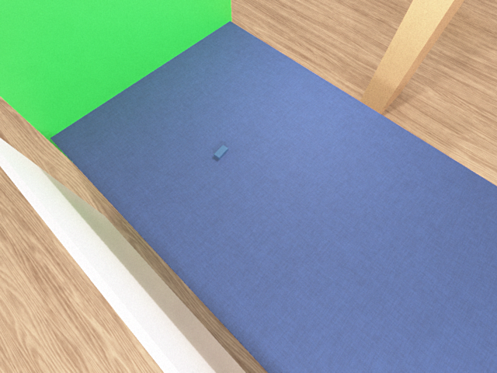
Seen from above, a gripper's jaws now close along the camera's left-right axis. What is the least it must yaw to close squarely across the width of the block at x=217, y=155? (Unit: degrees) 35°
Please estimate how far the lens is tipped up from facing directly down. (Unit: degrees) 26°
